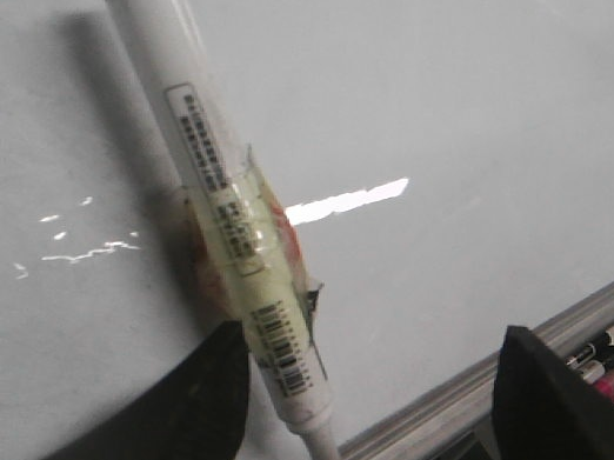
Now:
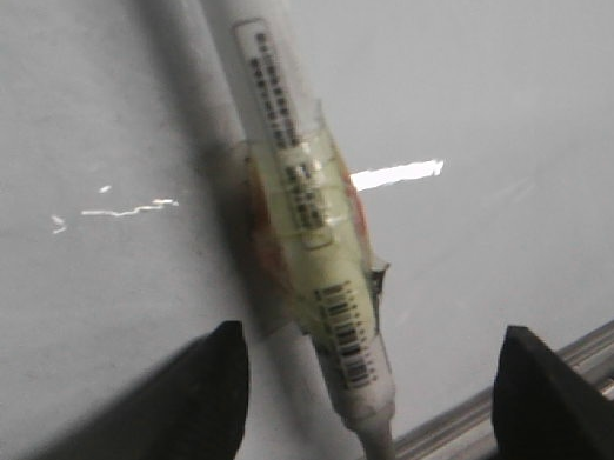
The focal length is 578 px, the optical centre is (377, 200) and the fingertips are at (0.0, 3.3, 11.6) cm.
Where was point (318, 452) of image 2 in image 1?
[271, 458]
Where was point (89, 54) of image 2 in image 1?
[42, 121]
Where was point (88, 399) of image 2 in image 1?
[56, 422]
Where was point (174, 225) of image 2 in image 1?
[125, 264]
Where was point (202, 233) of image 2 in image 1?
[150, 269]
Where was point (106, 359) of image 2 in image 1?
[69, 386]
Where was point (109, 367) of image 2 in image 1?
[72, 393]
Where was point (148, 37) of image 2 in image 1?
[93, 101]
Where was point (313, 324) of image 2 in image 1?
[253, 341]
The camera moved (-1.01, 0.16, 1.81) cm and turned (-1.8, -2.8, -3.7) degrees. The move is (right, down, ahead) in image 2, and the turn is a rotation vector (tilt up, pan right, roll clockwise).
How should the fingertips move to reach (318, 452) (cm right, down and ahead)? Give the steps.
Same point in image 1: (271, 458)
Lens distortion: small
With the camera's turn undone = (271, 458) rotated by (1.8, 2.8, 3.7) degrees = (286, 428)
Disparity in x = 286 - 318 = -32 px
Pixels from centre = 286 - 377 = -91 px
Depth = (focal length * move right - pixels from centre * move ahead) / disparity = (578 * (-1.01) - (-91) * 1.81) / (-32) = (-583.78 - (-164.71)) / (-32) = -419.07 / (-32) = 13.1 cm
Right of the camera = (x - centre x) * depth / focal length = (318 - 377) * 13.1 / 578 = -1.3 cm
Down from the camera = (y - centre y) * depth / focal length = (452 - 200) * 13.1 / 578 = 5.7 cm
Offset = (right, down, depth) - fingertips = (-1.3, 5.7, 13.1) - (0.0, 3.3, 11.6) = (-1.3, 2.4, 1.5) cm
Would closing now pinch that exact spot? no
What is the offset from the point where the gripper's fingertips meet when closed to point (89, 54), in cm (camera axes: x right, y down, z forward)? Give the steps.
Same point in image 1: (42, 121)
Lens distortion: small
With the camera's turn undone = (42, 121) rotated by (1.8, 2.8, 3.7) degrees = (83, 85)
Disparity in y = 85 - 54 = 31 px
Pixels from centre = 85 - 200 = -115 px
Depth = (focal length * move down - pixels from centre * move ahead) / disparity = (578 * 0.16 - (-115) * 1.81) / 31 = (92.48 - (-208.15)) / 31 = 300.63 / 31 = 9.7 cm
Right of the camera = (x - centre x) * depth / focal length = (89 - 377) * 9.7 / 578 = -4.8 cm
Down from the camera = (y - centre y) * depth / focal length = (54 - 200) * 9.7 / 578 = -2.5 cm
Offset = (right, down, depth) - fingertips = (-4.8, -2.5, 9.7) - (0.0, 3.3, 11.6) = (-4.8, -5.8, -1.9) cm
Would closing now pinch that exact spot? no
